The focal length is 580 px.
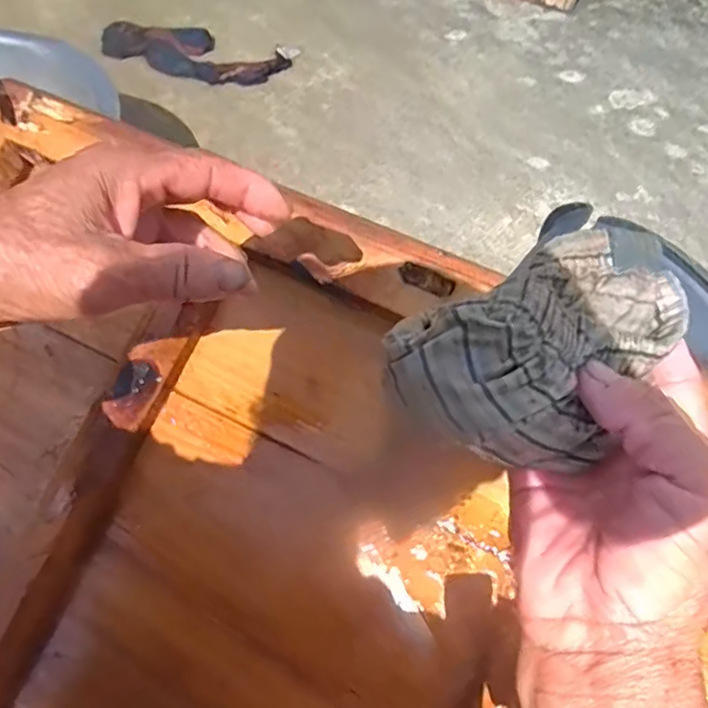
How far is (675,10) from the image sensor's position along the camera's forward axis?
1.164 m

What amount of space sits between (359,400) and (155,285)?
208mm

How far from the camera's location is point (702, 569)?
0.169 metres

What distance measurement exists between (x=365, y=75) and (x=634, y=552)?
94.8cm

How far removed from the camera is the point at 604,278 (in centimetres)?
21.7

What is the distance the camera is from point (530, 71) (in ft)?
3.260

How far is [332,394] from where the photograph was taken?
40.5 cm

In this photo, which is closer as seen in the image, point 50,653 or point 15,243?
point 15,243

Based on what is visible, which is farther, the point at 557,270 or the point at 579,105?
the point at 579,105

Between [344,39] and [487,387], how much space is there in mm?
1081

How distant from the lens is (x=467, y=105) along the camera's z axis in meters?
0.933

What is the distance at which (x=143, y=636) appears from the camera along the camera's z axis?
0.400m

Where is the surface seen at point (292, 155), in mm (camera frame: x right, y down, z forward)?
(-86, -276, 829)

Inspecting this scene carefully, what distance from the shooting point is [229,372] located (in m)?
0.417

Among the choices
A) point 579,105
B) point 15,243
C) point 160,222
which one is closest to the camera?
point 15,243

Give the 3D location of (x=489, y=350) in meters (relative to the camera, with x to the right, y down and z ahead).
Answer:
(0.043, -0.001, 0.186)

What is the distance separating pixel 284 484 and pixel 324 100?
0.709 metres

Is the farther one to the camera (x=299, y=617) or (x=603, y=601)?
(x=299, y=617)

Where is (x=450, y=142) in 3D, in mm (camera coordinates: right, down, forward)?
(140, -305, 865)

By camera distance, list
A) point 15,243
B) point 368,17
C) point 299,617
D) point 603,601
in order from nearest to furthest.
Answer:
point 603,601 < point 15,243 < point 299,617 < point 368,17

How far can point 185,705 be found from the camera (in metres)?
0.384

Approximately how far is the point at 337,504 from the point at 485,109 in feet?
2.469

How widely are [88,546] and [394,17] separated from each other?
3.456ft
